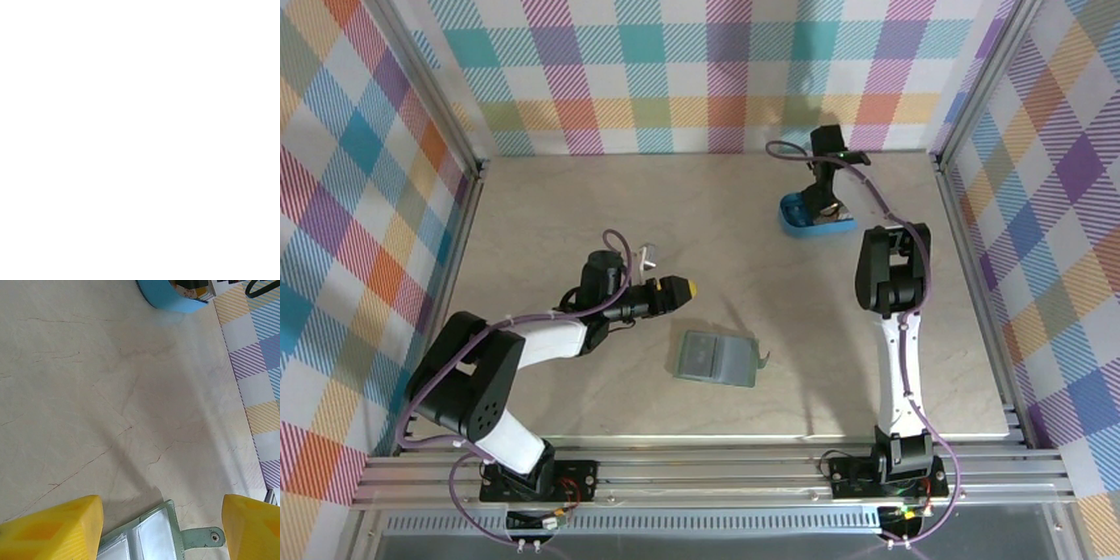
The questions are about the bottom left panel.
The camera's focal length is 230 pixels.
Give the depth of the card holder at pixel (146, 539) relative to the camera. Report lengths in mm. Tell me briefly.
Somewhere near 209mm.
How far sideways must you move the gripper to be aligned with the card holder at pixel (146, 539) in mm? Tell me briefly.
Looks like 13mm left.
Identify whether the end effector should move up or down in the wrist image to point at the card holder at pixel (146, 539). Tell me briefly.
Direction: down.
